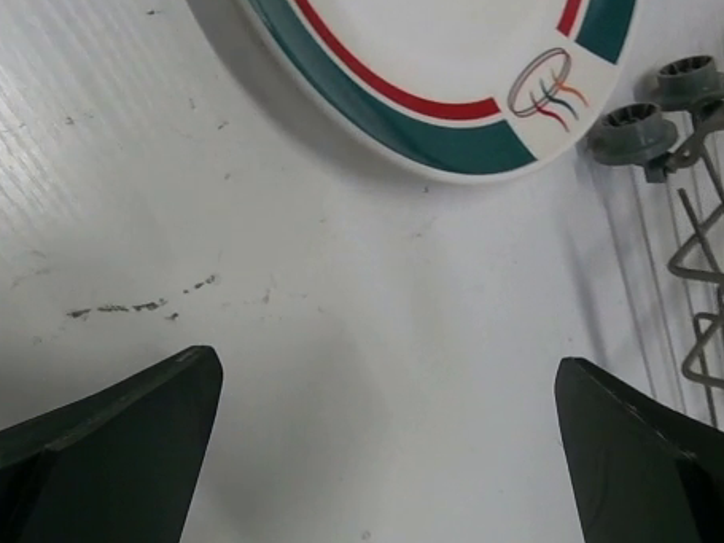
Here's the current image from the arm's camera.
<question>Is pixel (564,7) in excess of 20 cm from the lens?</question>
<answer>yes</answer>
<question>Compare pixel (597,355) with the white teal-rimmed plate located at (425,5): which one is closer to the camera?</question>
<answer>white teal-rimmed plate located at (425,5)</answer>
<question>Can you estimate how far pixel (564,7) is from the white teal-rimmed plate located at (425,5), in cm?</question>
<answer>7.1</answer>
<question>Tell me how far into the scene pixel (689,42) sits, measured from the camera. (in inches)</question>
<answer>12.8</answer>
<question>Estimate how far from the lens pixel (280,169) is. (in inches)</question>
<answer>7.5</answer>
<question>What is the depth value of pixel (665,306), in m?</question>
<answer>0.343</answer>
